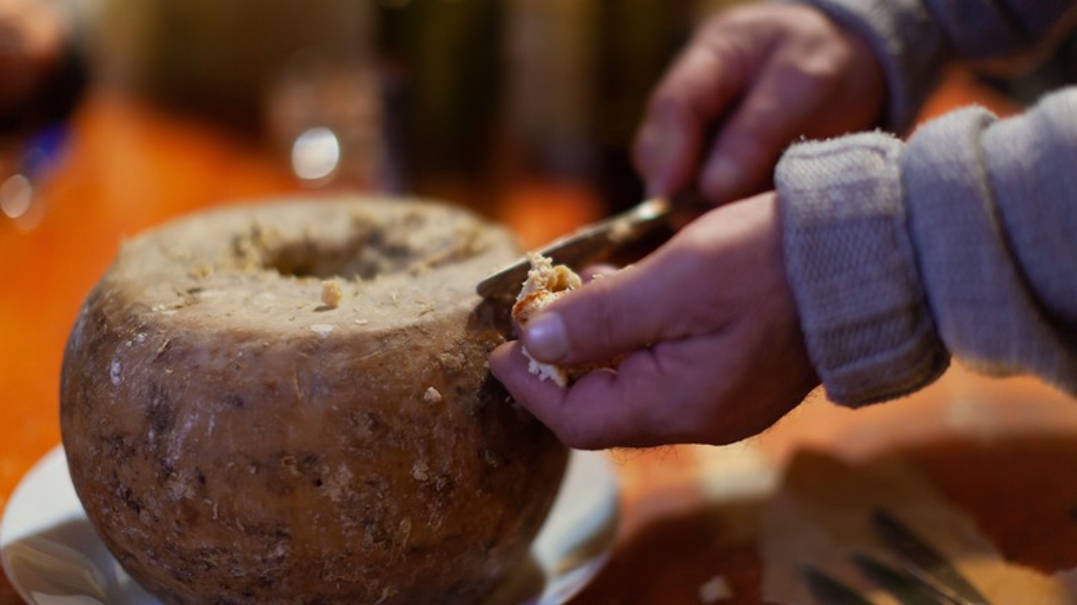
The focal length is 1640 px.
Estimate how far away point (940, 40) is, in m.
0.858
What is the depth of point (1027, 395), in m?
0.844
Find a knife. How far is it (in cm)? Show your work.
Location: (584, 246)
Edges: (478, 292), (678, 205)
Size in pixels = √((678 - 478)² + (292 - 205)²) = 218 px
Actual size ≈ 9.5 cm
Depth = focal length × actual size / size in pixels = 1640 × 9.5 / 218 = 71.5 cm
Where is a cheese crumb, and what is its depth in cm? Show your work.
Location: (540, 297)
Edges: (543, 256), (543, 379)
Size in pixels = 379 - 256 = 123 px
Actual size ≈ 4.7 cm
Depth = focal length × actual size / size in pixels = 1640 × 4.7 / 123 = 62.7 cm
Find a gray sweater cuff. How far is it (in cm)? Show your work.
Location: (855, 268)
Edges: (827, 141), (885, 398)
Size in pixels = √((885 - 827)² + (398 - 141)²) = 263 px
Actual size ≈ 9.5 cm
Depth = focal length × actual size / size in pixels = 1640 × 9.5 / 263 = 59.2 cm
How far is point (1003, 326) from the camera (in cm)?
58.1
